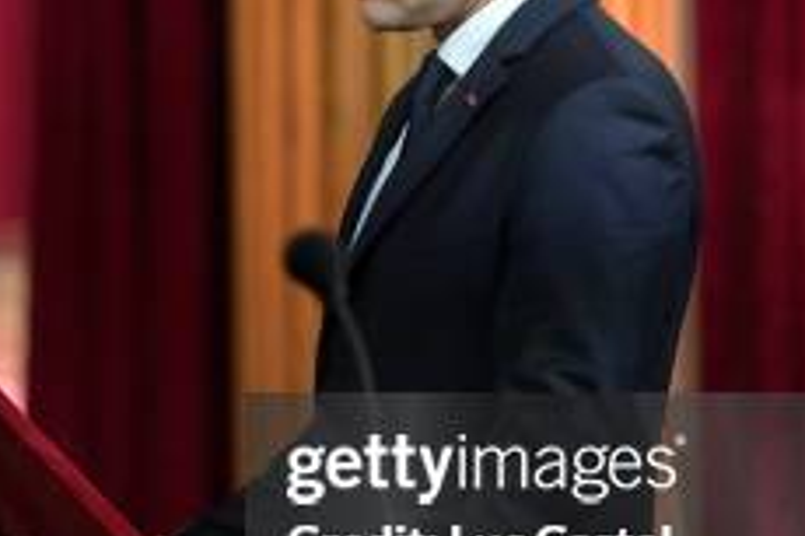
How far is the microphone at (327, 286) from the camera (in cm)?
624.4
